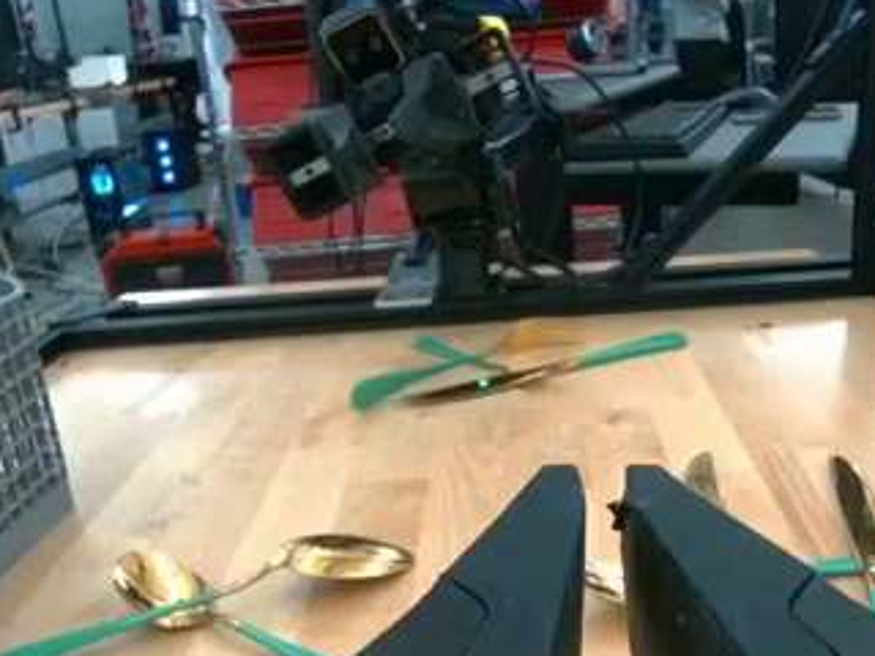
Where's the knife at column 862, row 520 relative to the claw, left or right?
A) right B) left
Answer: A)
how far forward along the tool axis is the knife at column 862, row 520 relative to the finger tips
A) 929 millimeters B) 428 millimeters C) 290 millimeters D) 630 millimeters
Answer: C)
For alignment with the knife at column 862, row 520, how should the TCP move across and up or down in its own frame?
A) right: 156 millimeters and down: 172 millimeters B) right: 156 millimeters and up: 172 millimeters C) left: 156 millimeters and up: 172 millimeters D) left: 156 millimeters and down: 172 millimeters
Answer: A)
